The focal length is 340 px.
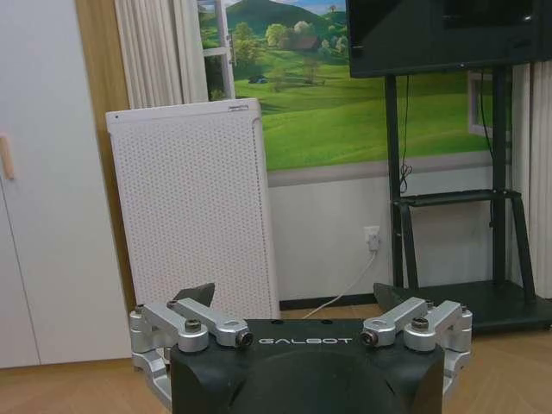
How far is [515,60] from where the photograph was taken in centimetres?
144.0

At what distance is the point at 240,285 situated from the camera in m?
1.324

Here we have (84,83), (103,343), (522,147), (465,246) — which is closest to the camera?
(84,83)

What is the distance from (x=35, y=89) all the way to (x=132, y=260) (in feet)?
2.378

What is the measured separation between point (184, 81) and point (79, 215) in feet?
2.448

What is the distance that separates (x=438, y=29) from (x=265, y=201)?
1034 millimetres

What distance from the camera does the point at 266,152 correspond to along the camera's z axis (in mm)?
1738

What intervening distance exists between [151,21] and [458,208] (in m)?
1.763

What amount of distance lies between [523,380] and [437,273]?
0.701 m

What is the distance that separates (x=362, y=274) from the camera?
1.864 m

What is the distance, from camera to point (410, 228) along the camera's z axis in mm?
1535

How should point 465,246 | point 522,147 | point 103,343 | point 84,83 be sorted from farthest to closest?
point 465,246, point 522,147, point 103,343, point 84,83

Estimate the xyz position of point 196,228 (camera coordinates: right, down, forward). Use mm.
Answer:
(-311, 59, 1287)

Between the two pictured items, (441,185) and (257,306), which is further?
(441,185)

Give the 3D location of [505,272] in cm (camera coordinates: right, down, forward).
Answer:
(118.6, 31.0, 175.9)

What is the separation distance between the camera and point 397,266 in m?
1.708

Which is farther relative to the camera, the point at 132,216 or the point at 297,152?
the point at 297,152

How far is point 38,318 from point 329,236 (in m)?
1.384

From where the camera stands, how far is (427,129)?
1.731 m

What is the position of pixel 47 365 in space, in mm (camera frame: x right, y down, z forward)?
(-1036, 686, 1509)

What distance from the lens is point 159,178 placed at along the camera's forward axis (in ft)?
4.131

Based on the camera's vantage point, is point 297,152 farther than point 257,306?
Yes

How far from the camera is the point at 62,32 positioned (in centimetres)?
120.5
